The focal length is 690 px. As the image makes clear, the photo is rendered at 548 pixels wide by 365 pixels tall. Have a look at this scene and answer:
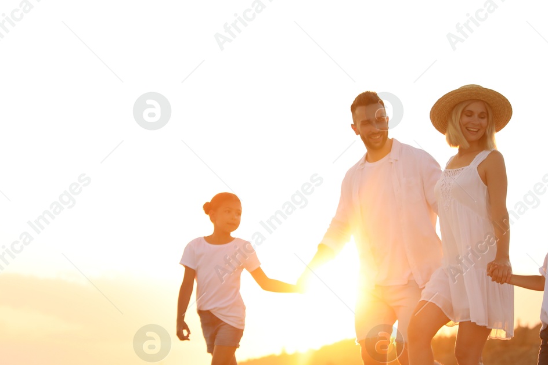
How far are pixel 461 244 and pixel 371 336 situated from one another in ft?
2.90

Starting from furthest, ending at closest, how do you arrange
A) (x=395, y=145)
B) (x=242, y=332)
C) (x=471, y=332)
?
(x=242, y=332)
(x=395, y=145)
(x=471, y=332)

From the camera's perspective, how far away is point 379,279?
4683 millimetres

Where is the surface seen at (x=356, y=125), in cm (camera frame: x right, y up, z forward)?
(59, 40, 496)

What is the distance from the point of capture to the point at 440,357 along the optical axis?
45.2 m

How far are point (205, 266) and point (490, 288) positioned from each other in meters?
2.61

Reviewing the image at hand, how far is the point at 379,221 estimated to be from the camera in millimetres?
4760

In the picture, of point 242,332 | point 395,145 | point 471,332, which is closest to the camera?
point 471,332

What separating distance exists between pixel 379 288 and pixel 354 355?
214 feet

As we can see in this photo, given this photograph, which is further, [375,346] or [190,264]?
[190,264]

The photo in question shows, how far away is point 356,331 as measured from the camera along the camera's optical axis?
4.71 m

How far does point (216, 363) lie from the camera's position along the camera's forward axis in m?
5.65

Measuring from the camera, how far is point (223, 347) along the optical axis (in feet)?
18.7

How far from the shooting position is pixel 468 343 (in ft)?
13.5

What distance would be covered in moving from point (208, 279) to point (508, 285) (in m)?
2.61

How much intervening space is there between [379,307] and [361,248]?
46cm

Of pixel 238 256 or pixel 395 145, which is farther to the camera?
pixel 238 256

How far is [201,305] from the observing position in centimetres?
585

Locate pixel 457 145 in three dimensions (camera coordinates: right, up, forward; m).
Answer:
(1.21, 0.24, 4.58)

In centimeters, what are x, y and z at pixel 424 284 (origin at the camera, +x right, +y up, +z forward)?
(100, -68, 453)

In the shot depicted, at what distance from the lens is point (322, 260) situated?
507 centimetres

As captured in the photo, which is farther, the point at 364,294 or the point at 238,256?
the point at 238,256

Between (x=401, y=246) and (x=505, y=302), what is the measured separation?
769 millimetres
